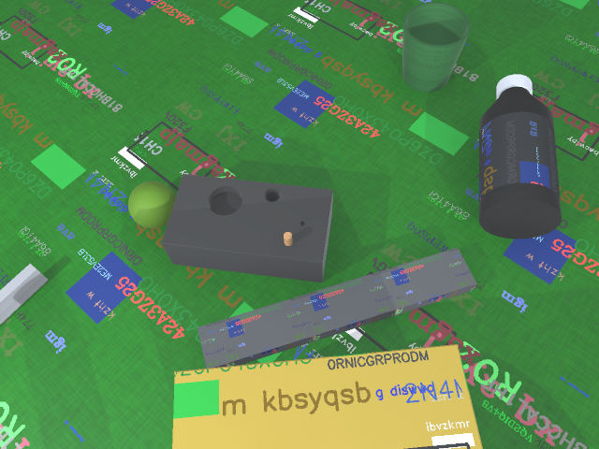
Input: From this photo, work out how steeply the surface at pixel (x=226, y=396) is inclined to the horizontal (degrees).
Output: 0°
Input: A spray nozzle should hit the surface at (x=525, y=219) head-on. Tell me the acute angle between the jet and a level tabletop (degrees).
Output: 0°
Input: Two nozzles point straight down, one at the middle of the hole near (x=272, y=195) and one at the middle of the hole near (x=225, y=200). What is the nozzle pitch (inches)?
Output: 1.5 inches
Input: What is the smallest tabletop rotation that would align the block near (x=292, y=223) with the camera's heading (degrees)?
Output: 77°
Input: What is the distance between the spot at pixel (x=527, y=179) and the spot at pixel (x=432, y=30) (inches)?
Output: 7.8 inches
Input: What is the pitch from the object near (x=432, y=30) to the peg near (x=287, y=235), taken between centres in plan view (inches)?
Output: 9.7 inches
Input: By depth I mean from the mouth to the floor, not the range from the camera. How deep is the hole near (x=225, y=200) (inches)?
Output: 0.4 inches
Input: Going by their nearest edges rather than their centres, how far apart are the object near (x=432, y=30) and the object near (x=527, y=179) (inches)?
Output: 1.7 inches
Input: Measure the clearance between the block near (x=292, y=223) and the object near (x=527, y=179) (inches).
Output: 4.6 inches
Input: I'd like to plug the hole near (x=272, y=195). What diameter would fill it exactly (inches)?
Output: 0.5 inches
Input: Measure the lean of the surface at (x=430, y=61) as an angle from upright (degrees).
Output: 6°
